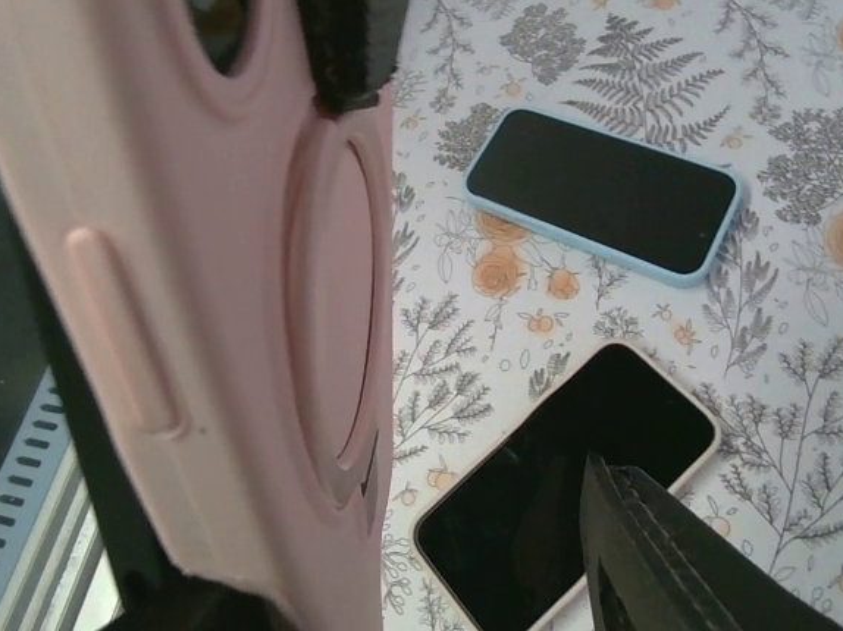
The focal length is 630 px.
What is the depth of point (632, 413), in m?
0.309
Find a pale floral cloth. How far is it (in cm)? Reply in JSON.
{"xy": [836, 57], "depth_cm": 38.5}
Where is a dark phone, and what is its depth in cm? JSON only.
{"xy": [498, 531], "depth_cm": 29.9}
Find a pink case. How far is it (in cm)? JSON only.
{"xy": [200, 197], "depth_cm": 4.7}
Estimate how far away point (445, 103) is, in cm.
43.0
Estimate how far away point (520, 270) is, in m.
0.367
